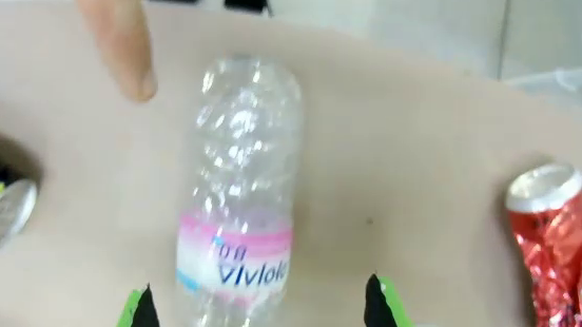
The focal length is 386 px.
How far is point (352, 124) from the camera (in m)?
0.196
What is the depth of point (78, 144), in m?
0.210
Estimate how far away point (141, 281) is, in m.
0.218
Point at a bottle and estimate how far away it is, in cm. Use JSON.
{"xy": [238, 247], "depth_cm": 15.7}
